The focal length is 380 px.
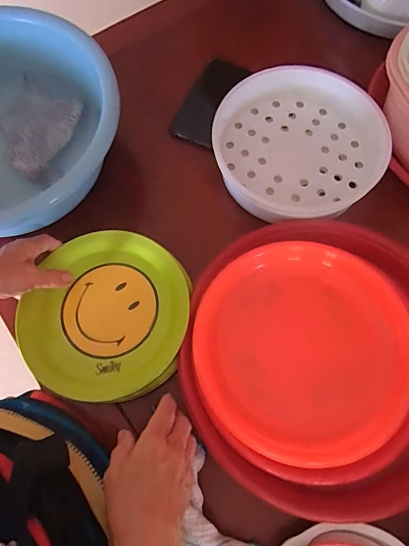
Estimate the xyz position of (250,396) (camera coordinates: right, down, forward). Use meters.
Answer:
(0.050, 0.135, 0.417)

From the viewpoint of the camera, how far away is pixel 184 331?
43.2 centimetres

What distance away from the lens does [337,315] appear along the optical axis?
1.446 ft

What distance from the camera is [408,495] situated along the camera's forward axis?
37.1 centimetres

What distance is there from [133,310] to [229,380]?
0.450 ft

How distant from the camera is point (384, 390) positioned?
404 mm

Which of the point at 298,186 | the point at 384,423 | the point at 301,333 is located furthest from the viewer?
the point at 298,186

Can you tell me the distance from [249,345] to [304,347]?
2.52 inches

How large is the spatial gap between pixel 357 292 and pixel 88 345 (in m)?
0.315

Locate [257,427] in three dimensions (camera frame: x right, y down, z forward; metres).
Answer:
(0.056, 0.162, 0.401)

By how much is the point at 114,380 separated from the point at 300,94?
1.561 ft

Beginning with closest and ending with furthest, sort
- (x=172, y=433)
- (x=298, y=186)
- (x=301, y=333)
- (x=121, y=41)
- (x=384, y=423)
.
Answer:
(x=172, y=433)
(x=384, y=423)
(x=301, y=333)
(x=298, y=186)
(x=121, y=41)

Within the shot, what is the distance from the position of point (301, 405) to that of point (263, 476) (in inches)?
3.25

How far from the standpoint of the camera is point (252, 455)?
15.31 inches

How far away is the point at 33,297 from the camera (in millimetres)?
463

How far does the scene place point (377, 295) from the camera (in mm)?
438

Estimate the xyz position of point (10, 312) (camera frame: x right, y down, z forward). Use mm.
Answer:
(-231, 47, 454)

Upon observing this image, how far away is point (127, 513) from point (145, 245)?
0.284 meters

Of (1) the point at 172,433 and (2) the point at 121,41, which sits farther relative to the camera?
(2) the point at 121,41

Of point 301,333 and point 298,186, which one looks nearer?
point 301,333

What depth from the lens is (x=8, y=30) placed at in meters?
0.505

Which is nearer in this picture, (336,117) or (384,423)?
(384,423)

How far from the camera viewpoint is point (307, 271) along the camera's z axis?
450 millimetres
